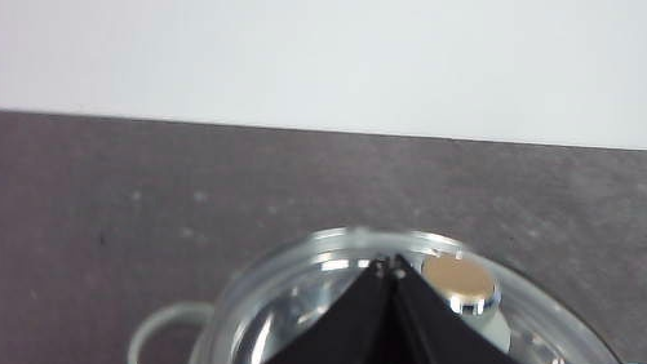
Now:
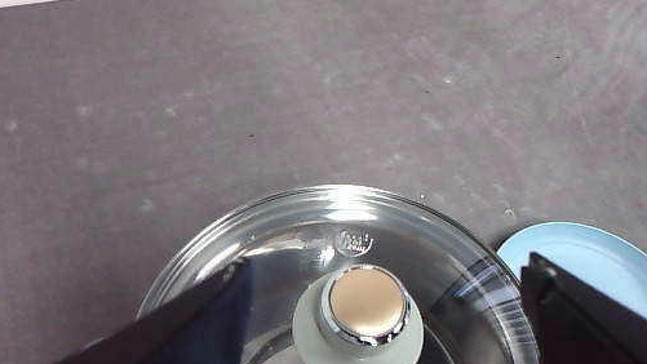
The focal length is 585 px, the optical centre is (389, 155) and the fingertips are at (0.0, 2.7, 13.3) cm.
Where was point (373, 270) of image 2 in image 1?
[464, 263]
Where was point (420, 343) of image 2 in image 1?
[505, 343]
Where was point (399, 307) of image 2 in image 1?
[486, 291]
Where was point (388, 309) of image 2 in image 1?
[476, 290]
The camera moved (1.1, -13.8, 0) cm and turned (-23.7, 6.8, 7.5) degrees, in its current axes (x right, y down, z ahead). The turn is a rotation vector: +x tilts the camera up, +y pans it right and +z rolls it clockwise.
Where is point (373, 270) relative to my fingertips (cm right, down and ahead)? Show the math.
In image 1: (464, 263)
Lens distortion: small
Corrected for the turn = (464, 263) rotated by (23.7, -6.8, -7.5) degrees = (391, 12)
Disparity in y = 12 - 270 = -258 px
Pixels from centre = 12 - 155 = -143 px
Depth = (focal length * move down - pixels from centre * move ahead) / disparity = (585 * (-13.8) - (-143) * 0) / (-258) = (-8073 - 0) / (-258) = -8073 / (-258) = 31.3 cm
Right of the camera = (x - centre x) * depth / focal length = (373 - 389) * 31.3 / 585 = -0.9 cm
Down from the camera = (y - centre y) * depth / focal length = (270 - 155) * 31.3 / 585 = 6.2 cm
From the fingertips = (right, down, depth) - fingertips = (-0.9, 6.2, 31.3) - (0.0, 2.7, 13.3) = (-0.9, 3.5, 18.0) cm
Between the fingers? no
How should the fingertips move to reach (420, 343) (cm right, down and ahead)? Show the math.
In image 1: (505, 343)
Lens distortion: small
Corrected for the turn = (505, 343) rotated by (23.7, -6.8, -7.5) degrees = (437, 83)
Disparity in y = 83 - 343 = -260 px
Pixels from centre = 83 - 155 = -72 px
Depth = (focal length * move down - pixels from centre * move ahead) / disparity = (585 * (-13.8) - (-72) * 0) / (-260) = (-8073 - 0) / (-260) = -8073 / (-260) = 31.1 cm
Right of the camera = (x - centre x) * depth / focal length = (420 - 389) * 31.1 / 585 = 1.6 cm
Down from the camera = (y - centre y) * depth / focal length = (343 - 155) * 31.1 / 585 = 10.0 cm
From the fingertips = (right, down, depth) - fingertips = (1.6, 10.0, 31.1) - (0.0, 2.7, 13.3) = (1.6, 7.3, 17.8) cm
Between the fingers? no
